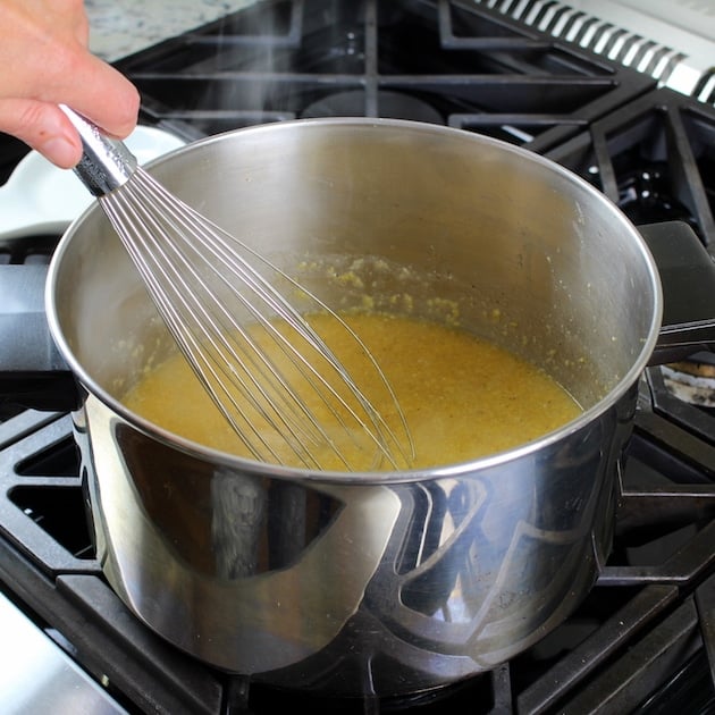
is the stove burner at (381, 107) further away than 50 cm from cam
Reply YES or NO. YES
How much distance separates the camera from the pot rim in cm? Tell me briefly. Its depth is about 49.5 cm.
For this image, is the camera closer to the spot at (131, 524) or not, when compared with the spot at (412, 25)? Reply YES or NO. YES
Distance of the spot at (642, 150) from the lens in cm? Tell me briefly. Depth: 86.2 cm.
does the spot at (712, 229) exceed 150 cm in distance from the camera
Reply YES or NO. NO
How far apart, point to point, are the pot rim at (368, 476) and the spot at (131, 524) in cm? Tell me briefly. They're about 10.8 cm apart.
